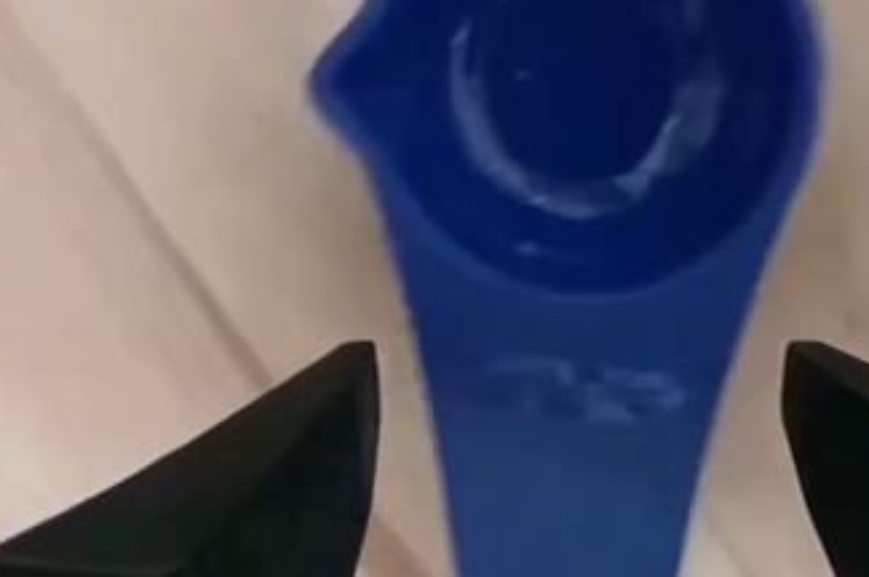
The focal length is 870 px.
(1) Across and up/down, how far is the small blue measuring cup located at <568, 70> from where the TCP is pointing, in cm? Number only. Use signs: + is right and down.
Solution: -0.3, -3.6
(2) Forward distance along the gripper's axis, fingertips to the small blue measuring cup located at <568, 70>, in cm? Number only.
Solution: 1.2
